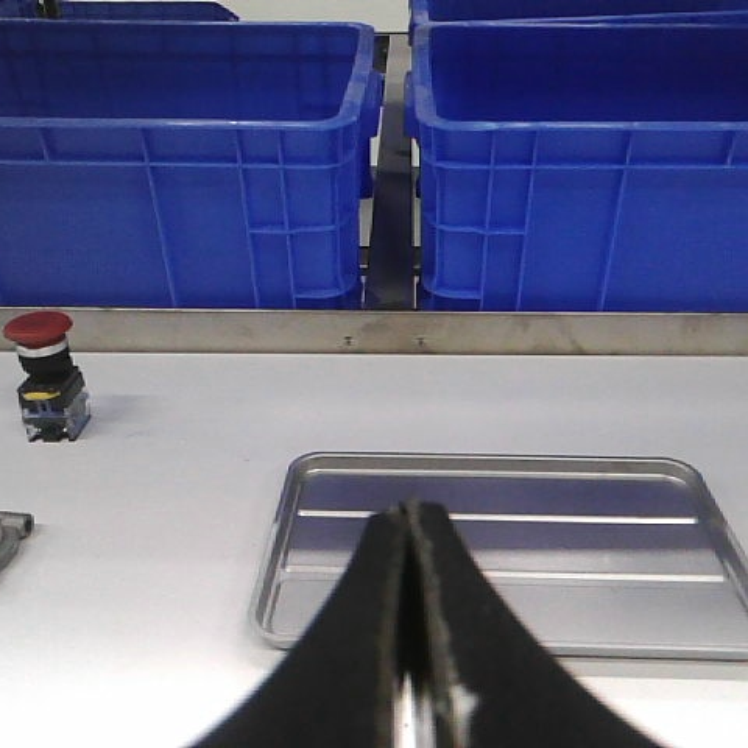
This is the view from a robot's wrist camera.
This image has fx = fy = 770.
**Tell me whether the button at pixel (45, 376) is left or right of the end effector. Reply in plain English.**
Left, no doubt.

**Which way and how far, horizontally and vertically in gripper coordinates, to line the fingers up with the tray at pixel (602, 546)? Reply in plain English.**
To line the gripper up with the tray at pixel (602, 546) in its own frame, it should move 4.0 in to the right and 6.3 in down.

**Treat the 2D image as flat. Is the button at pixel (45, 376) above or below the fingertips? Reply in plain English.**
In the 2D image, the button at pixel (45, 376) is above the fingertips.

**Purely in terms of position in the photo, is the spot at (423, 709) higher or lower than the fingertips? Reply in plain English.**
In the photo, the spot at (423, 709) appears lower than the fingertips.

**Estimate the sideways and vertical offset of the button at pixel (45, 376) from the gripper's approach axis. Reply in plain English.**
The gripper should go 8.7 in to the left and 4.2 in down.

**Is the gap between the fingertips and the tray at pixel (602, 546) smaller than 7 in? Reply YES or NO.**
NO.

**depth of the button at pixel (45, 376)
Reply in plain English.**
Estimated at 18.7 in.

